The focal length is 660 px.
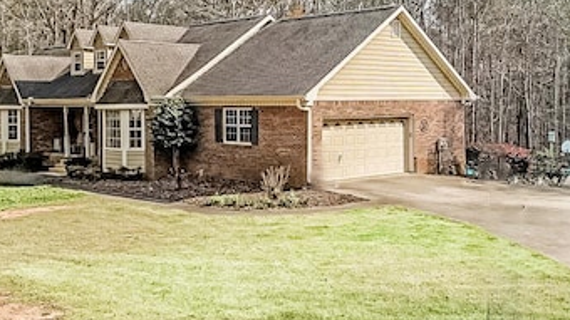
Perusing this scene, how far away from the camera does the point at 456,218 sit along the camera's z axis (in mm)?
14314

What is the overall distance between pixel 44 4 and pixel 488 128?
28492 mm

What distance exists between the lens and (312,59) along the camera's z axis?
2036 centimetres

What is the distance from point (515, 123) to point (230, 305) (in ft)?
117

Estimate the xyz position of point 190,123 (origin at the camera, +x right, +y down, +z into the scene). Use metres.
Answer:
(-3.00, -1.20, 21.44)

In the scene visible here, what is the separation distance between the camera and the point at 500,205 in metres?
16.0

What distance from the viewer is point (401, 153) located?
73.4 feet

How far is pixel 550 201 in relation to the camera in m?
16.4

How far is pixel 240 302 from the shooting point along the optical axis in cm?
831

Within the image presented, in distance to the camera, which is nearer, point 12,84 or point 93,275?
point 93,275

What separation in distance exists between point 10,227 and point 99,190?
21.3 ft

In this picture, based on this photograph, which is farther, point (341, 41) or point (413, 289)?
point (341, 41)

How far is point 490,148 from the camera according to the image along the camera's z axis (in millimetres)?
23918

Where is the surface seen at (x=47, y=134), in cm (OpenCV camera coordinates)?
(-1030, -115, 2994)

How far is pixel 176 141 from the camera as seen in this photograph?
21.3 meters

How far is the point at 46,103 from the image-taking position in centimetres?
2842

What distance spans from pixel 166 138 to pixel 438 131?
9321 mm

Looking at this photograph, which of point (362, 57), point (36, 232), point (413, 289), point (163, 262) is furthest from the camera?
point (362, 57)

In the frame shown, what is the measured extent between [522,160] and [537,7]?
1723 centimetres

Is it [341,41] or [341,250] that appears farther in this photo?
[341,41]

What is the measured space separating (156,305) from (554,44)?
3375 centimetres

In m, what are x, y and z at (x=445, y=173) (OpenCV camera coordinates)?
(5.61, 0.47, 22.85)

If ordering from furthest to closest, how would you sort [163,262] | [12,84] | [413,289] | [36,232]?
[12,84] > [36,232] > [163,262] > [413,289]
